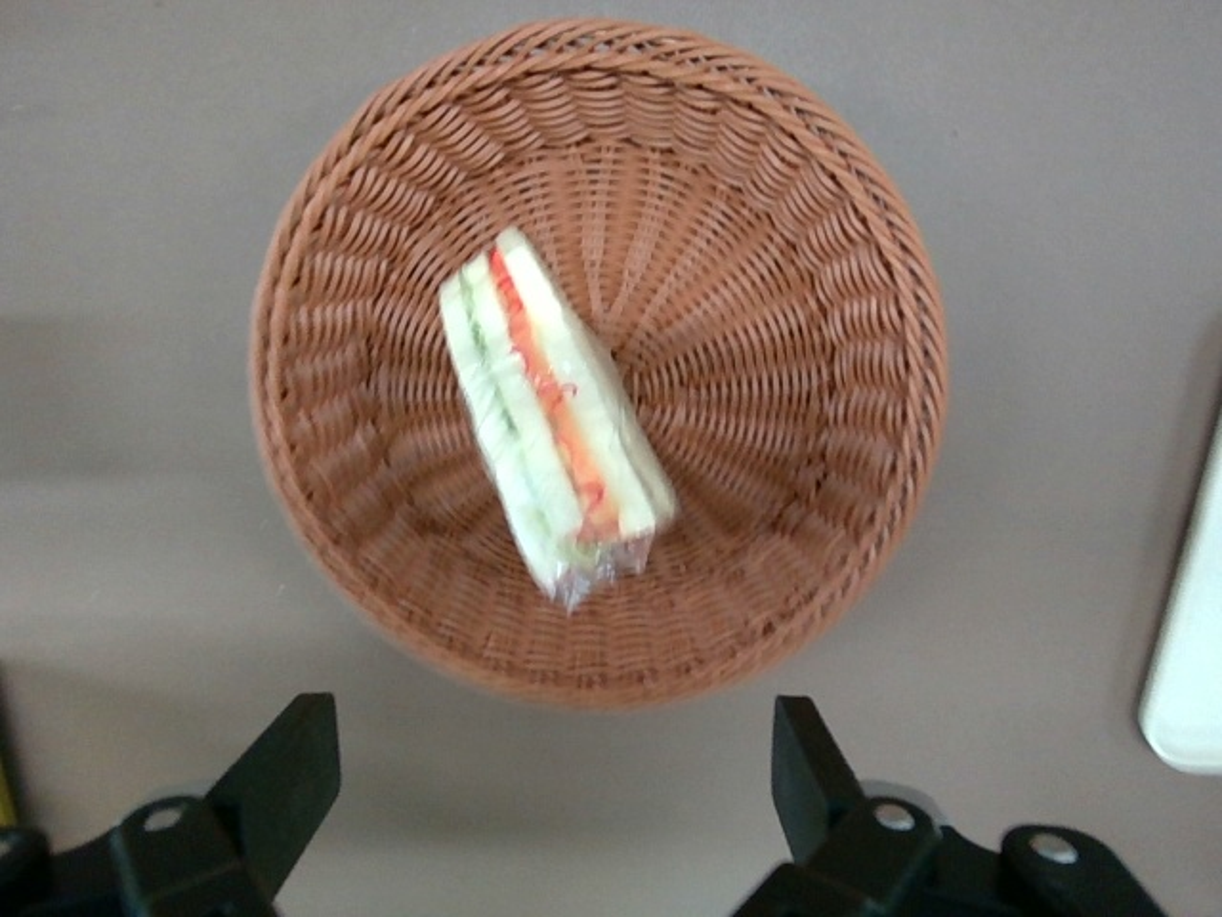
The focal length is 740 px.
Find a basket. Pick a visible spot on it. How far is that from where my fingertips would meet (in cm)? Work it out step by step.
Where the fingertips would meet: pixel (561, 705), depth ≈ 16.3 cm
Basket: pixel (728, 237), depth ≈ 32.8 cm
Forward = object depth - fingertip depth = 32.8 - 16.3 = 16.5 cm
Right of the fingertips ≈ 6.2 cm
Down from the fingertips ≈ -15.5 cm
Straight-line distance = √(forward² + right² + down²) = √(16.5² + 6.2² + (-15.5)²) = 23.5 cm
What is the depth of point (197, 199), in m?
0.340
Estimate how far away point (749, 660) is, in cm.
34.4
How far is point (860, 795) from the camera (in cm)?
11.4
